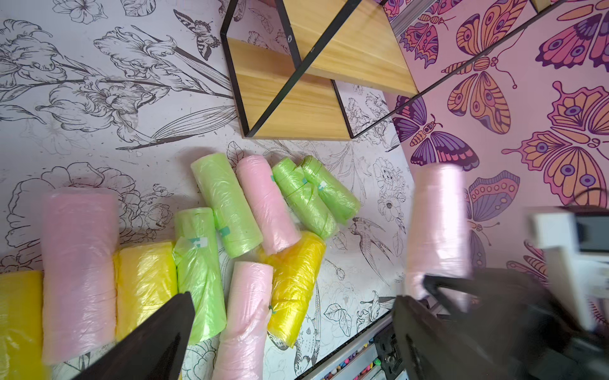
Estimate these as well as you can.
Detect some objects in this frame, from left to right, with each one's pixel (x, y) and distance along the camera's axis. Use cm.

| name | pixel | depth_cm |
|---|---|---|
| yellow plastic bag roll | [146, 275] | 21.0 |
| green plastic bag roll | [195, 256] | 23.6 |
| green plastic bag roll | [219, 186] | 28.2 |
| yellow plastic bag roll | [297, 267] | 30.7 |
| green plastic bag roll | [303, 197] | 35.2 |
| wooden shelf | [311, 110] | 48.2 |
| green plastic bag roll | [343, 205] | 39.9 |
| wooden shelf | [365, 51] | 33.5 |

